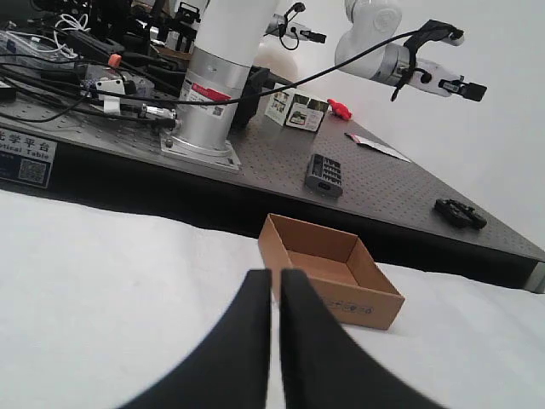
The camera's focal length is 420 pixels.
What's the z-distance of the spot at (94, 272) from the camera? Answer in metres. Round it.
About 0.39m

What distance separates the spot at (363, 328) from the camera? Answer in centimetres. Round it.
About 42cm

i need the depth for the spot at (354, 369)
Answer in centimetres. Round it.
About 7cm

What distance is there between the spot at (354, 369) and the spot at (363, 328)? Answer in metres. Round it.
About 0.38m

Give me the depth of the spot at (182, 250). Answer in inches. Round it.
About 18in

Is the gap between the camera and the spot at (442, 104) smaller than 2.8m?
Yes

